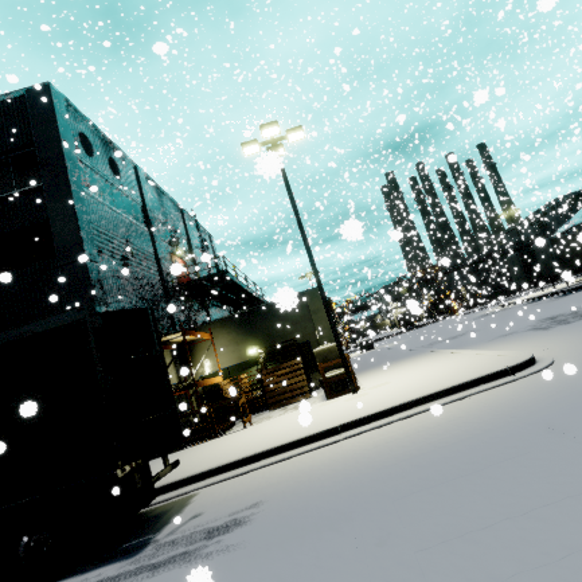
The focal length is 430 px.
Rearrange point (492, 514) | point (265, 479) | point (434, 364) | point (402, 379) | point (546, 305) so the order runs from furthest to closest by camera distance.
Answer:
point (546, 305) → point (434, 364) → point (402, 379) → point (265, 479) → point (492, 514)

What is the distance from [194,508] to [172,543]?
1.57 m

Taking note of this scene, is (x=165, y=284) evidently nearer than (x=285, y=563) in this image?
No

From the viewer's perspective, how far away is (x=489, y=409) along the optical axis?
8.14 m

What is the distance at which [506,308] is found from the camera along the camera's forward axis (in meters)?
42.2

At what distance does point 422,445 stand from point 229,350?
1701 centimetres

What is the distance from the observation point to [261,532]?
20.3 ft

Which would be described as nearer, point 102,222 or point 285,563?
point 285,563

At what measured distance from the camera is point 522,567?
3420 millimetres

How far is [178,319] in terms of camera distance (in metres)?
24.4

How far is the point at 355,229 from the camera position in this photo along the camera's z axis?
123 inches

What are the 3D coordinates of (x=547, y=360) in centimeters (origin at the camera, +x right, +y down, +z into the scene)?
(629, 168, 1028)

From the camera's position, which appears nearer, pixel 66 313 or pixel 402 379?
pixel 66 313

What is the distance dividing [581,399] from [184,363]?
19.6m

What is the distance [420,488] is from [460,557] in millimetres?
1795

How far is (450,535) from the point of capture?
427cm

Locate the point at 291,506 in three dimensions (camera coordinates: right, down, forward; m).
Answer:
(0.03, 3.17, 6.80)

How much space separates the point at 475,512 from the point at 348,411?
7.23 metres

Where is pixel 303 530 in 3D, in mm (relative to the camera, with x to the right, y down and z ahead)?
(178, 2969, 5726)

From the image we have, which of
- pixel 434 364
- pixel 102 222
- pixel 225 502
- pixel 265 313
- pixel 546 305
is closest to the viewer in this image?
pixel 225 502

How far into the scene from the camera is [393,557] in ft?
14.1

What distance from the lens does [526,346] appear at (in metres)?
14.2

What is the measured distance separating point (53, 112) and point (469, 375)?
17.7 m
